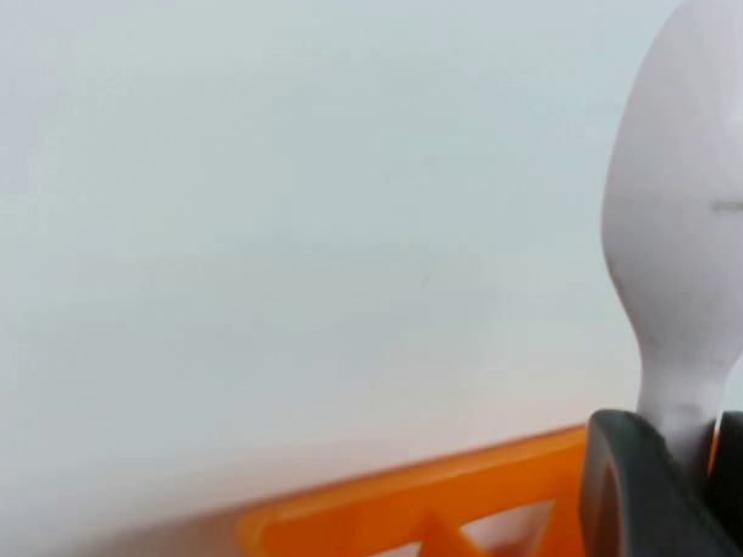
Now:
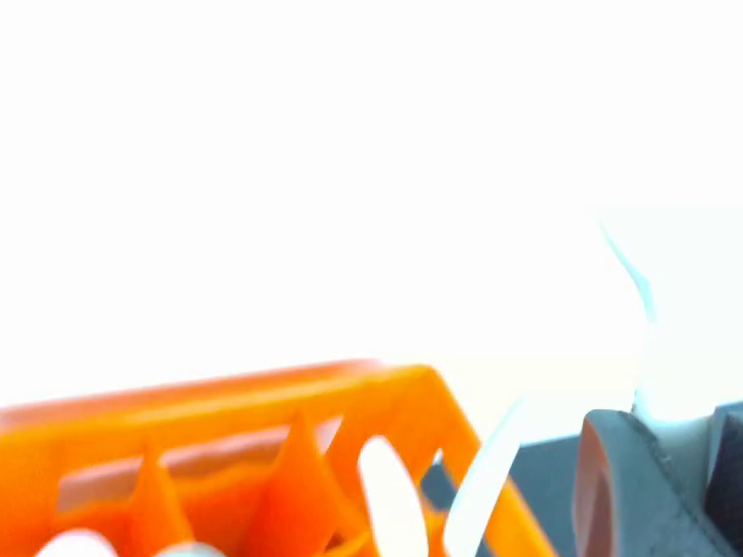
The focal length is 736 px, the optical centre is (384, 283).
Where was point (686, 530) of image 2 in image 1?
on the gripper
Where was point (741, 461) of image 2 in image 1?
on the gripper
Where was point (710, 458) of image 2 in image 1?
on the gripper
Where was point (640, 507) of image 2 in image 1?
on the gripper
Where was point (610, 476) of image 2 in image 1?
on the gripper
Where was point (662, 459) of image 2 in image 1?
on the gripper
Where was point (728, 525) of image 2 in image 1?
on the gripper
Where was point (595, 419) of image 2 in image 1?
on the gripper
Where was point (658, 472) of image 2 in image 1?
on the gripper
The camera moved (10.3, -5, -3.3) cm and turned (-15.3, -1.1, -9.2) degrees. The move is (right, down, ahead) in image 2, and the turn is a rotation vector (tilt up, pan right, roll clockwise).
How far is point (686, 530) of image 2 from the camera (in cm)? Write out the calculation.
In image 1: it moves with the camera, so can't triangulate
Depth ≈ 7.8 cm
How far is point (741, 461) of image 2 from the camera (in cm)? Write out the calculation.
In image 1: it moves with the camera, so can't triangulate
Depth ≈ 10.1 cm
